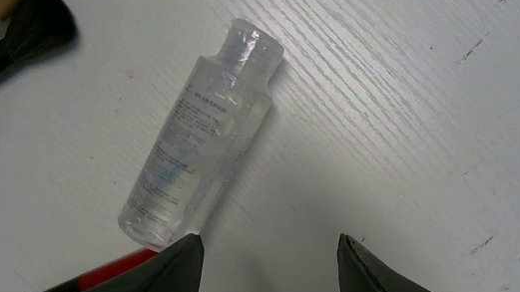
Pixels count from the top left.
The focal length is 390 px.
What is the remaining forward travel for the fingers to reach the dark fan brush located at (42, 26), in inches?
Approximately 4.6 in.

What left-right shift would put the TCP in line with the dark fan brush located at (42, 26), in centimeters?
Left by 12.2 cm.

